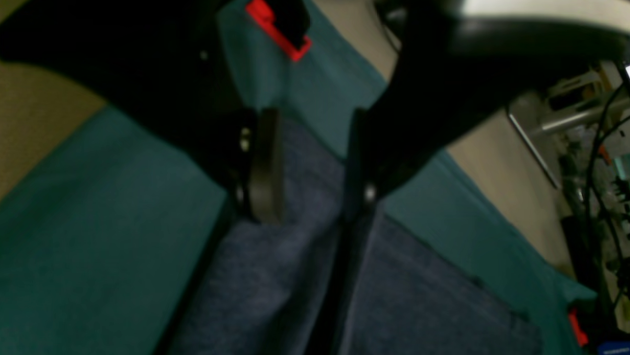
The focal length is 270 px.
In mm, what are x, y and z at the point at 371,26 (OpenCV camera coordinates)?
(71, -187, 347)

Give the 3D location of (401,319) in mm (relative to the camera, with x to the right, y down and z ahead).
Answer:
(65, 108, 211)

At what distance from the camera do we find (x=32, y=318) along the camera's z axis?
0.096 meters

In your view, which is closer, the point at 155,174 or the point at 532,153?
the point at 155,174

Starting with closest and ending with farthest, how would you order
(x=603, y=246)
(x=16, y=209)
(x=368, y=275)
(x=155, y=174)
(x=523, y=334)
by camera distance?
(x=16, y=209), (x=155, y=174), (x=368, y=275), (x=523, y=334), (x=603, y=246)

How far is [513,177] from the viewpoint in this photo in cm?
49.7

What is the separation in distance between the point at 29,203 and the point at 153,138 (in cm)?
5.5

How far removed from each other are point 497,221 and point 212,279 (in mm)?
394

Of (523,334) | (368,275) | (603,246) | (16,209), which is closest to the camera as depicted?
(16,209)

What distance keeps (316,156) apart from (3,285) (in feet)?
0.551

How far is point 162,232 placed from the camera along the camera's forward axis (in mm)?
132

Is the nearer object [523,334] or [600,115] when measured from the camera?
[523,334]

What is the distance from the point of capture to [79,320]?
0.345 feet

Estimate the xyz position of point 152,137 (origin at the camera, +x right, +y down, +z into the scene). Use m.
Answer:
(-0.085, -0.020, 0.144)

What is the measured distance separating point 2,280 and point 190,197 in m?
0.072

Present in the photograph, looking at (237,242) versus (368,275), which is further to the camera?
(368,275)

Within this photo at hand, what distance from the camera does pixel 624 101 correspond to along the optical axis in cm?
57.8

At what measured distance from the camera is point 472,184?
1.239ft

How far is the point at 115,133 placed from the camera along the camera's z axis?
0.134 meters

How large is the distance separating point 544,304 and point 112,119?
0.525 m

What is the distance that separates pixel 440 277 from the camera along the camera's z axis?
0.260m

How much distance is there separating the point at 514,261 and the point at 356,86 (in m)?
0.314

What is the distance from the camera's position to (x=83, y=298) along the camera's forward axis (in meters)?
0.108
